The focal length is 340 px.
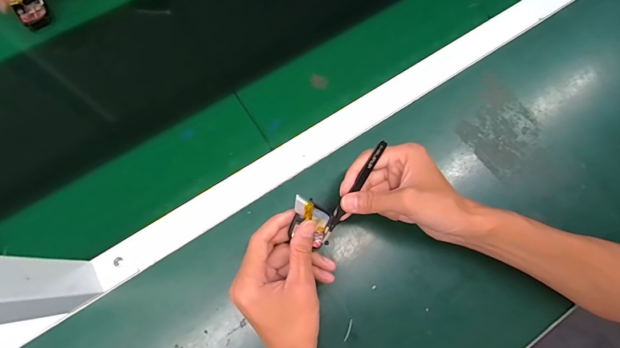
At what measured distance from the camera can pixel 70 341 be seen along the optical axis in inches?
13.86

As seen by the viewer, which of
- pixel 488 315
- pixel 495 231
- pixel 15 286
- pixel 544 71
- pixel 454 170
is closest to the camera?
pixel 15 286

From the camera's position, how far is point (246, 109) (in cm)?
43.8

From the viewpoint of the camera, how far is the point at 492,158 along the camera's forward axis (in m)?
0.422

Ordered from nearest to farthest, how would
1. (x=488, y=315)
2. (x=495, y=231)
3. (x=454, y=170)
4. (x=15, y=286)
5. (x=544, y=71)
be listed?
(x=15, y=286) < (x=495, y=231) < (x=488, y=315) < (x=454, y=170) < (x=544, y=71)

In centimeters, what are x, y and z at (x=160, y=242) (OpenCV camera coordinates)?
(-17.0, 7.7, 38.5)

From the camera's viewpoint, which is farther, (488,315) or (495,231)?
(488,315)

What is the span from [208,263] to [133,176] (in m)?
0.157

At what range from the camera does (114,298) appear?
1.190ft

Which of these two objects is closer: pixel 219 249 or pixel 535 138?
pixel 219 249

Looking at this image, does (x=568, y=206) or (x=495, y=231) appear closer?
(x=495, y=231)

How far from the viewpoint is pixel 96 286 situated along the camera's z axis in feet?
1.185

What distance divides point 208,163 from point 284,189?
0.336 ft

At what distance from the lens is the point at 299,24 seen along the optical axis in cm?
66.0

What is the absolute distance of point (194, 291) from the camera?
1.219ft

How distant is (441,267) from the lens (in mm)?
385

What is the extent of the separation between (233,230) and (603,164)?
1.525 ft

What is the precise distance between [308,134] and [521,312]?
31.5 cm

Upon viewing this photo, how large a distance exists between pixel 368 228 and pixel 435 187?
0.102 metres

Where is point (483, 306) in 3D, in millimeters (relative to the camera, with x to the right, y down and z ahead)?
(192, 146, 377)

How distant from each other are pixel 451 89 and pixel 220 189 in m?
0.320

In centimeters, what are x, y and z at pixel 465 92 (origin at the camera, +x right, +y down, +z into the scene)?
(20.2, -10.7, 44.2)

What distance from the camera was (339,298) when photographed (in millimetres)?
374
